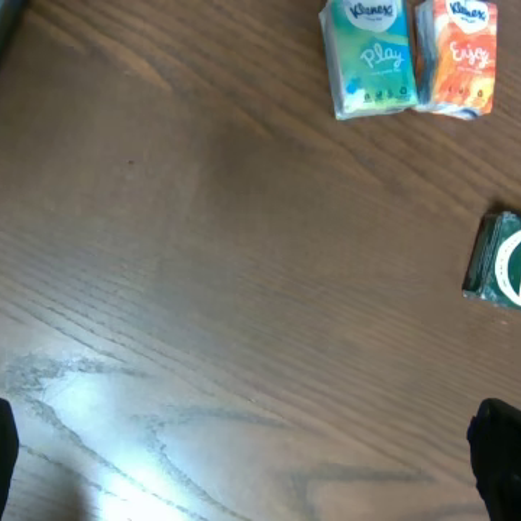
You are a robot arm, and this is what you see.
What's the horizontal offset of the mint-green crinkled plastic packet seen at (366, 28) from the tool tip in this view (m)? Tell me briefly.

About 0.082 meters to the right, I think.

Sideways adjustment for the printed packet seen at (456, 22) (m)? Tell me briefly.

0.141 meters to the right.

Determine if the end effector, advanced 0.6 meters along its pointing direction, would still be short of the mint-green crinkled plastic packet seen at (366, 28).

nope

Would the jaws have to travel up or down in the wrist-cam image to be aimed directly at the printed packet seen at (456, 22)? Tell me briefly.

Up, in the camera frame.

How far to go forward till I'm level with the printed packet seen at (456, 22) (m)? Tell me briefly.

The printed packet seen at (456, 22) is 0.269 meters ahead.

